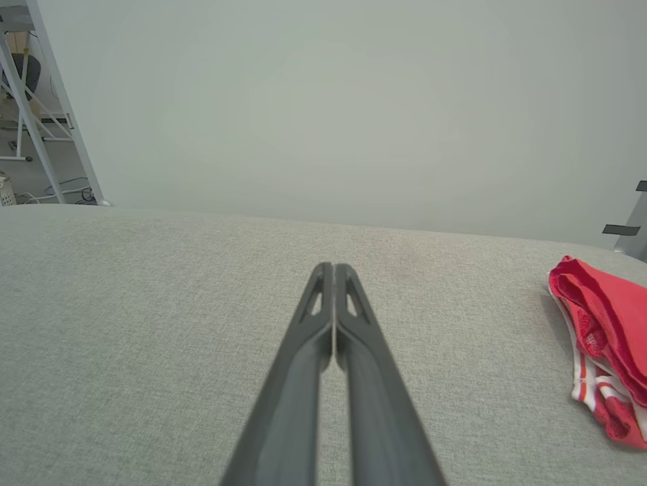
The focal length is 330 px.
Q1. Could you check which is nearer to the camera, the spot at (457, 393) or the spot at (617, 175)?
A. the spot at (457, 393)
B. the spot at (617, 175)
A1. A.

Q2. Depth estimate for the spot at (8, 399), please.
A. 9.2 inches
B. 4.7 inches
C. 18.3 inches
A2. A.

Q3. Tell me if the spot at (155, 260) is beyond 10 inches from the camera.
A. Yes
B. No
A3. A.

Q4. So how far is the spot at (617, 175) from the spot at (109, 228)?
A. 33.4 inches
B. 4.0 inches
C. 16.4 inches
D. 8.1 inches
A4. A.

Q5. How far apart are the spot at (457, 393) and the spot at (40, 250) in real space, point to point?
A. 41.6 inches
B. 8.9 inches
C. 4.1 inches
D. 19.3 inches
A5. D.

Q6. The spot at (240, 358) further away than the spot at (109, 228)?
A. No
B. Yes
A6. A.

